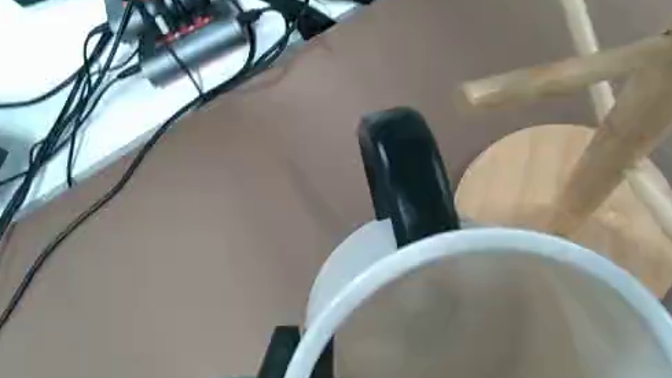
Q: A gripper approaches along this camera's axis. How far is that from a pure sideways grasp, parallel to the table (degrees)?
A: 68
